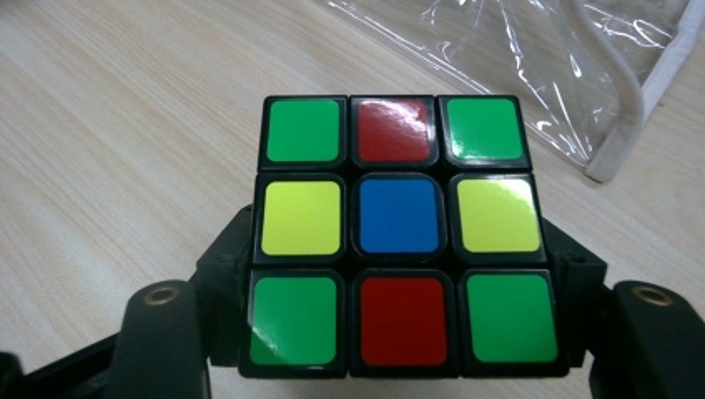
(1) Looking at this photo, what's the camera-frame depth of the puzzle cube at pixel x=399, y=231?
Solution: That's 6.6 cm.
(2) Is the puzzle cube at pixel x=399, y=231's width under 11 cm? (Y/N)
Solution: Y
